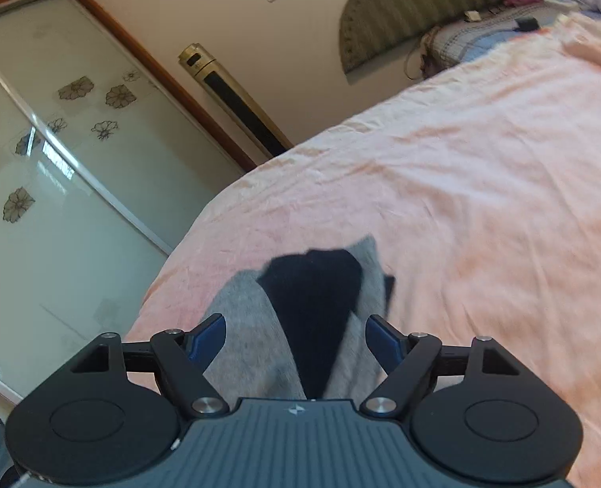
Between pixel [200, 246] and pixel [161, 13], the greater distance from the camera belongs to pixel [161, 13].
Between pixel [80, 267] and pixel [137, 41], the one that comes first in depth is pixel [80, 267].
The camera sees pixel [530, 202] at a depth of 7.0 in.
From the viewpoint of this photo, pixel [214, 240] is 23.3 in away.
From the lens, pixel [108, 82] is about 39.8 in away.
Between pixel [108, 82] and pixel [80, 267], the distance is 35.6 in.
